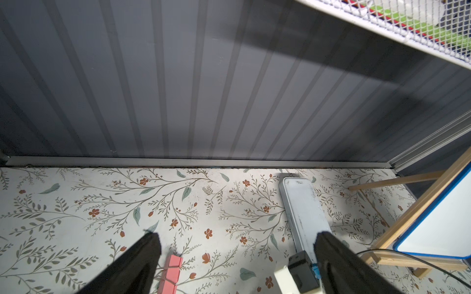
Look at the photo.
Along the approach direction, how far must the gripper still advance to reach the wooden easel near (411, 214)? A rough figure will do. -> 6 inches.
Give the horizontal offset in the image from the fingertips to the wooden easel near (411, 214). A rough figure will do. -> Right: 12 inches.
